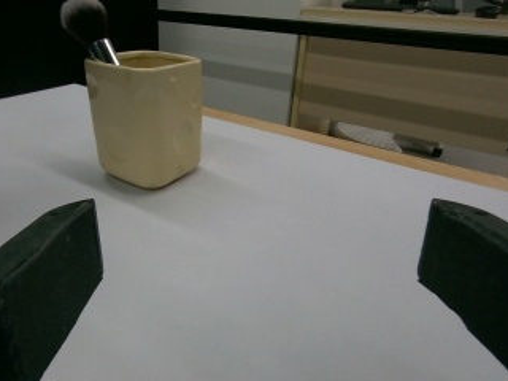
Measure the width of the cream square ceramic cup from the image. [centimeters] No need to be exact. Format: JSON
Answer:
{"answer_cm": 10}
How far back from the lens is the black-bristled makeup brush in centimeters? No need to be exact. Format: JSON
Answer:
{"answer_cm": 28}
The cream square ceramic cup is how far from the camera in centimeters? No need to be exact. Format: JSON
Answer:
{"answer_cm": 28}
